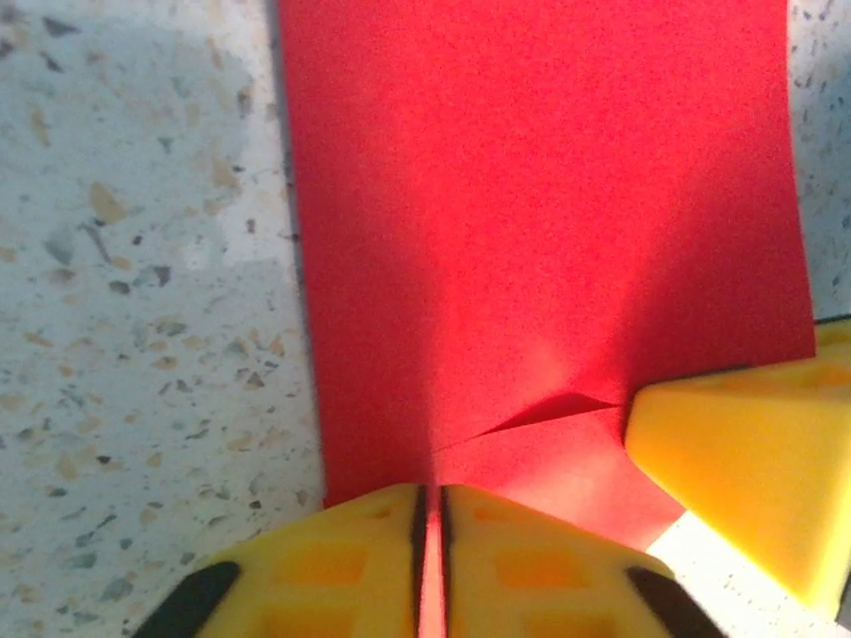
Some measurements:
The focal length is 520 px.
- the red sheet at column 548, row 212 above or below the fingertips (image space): Above.
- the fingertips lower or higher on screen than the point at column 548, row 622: Higher.
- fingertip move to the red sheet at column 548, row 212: 0.8 inches to the right / 1.9 inches up / 0.8 inches forward.
